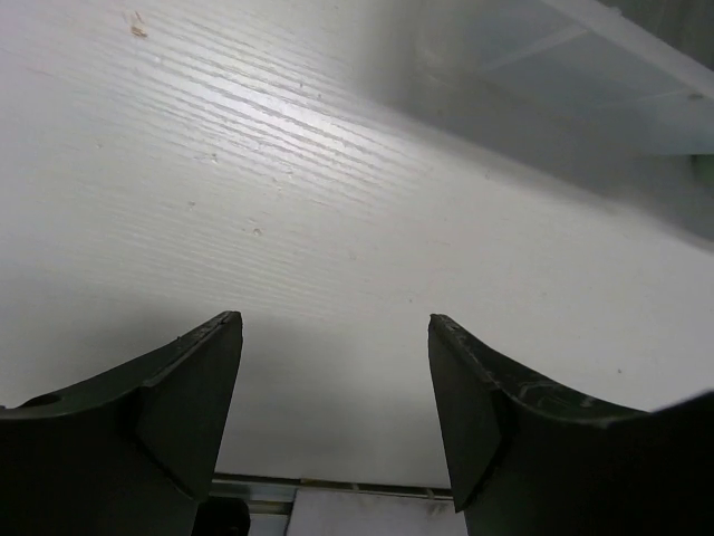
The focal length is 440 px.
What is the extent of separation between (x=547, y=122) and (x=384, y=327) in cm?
16.4

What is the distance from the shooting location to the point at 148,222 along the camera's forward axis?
0.692 ft

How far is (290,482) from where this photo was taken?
10.03 inches

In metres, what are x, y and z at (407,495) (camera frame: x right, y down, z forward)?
(0.038, 0.142, 0.277)

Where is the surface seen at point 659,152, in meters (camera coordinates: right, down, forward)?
(0.207, -0.080, 0.288)

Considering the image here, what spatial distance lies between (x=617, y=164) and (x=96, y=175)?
315mm

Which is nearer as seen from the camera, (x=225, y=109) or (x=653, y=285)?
(x=225, y=109)

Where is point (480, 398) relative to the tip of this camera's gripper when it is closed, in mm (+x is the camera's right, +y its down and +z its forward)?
(32, 9, -62)

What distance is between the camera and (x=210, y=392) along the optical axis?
0.12m

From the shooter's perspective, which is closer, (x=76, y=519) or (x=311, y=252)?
(x=76, y=519)

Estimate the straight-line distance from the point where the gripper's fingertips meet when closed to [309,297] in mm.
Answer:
93

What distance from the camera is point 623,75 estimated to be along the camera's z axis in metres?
0.19

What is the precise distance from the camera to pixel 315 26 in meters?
0.22

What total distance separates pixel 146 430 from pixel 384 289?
0.602ft

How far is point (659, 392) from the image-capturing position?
1.119ft

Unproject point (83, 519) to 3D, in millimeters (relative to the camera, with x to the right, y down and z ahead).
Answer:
(-41, 39, 68)

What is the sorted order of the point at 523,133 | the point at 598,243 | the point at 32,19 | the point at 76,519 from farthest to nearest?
the point at 598,243 > the point at 523,133 > the point at 32,19 > the point at 76,519

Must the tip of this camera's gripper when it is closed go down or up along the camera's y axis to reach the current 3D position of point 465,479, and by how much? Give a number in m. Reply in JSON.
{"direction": "down", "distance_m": 0.031}

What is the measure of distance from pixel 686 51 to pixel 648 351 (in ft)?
0.70

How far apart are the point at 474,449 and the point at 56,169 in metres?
0.21

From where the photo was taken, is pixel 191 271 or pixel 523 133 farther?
pixel 523 133

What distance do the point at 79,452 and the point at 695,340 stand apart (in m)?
0.42

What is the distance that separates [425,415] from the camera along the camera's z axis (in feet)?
0.91

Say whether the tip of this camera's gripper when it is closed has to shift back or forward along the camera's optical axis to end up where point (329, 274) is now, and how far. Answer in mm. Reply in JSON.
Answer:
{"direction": "forward", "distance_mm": 94}

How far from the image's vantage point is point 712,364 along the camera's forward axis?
1.168ft

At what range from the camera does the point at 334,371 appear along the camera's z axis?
0.827 feet

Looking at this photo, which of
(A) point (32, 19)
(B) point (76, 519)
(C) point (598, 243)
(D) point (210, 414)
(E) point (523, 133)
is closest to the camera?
(B) point (76, 519)
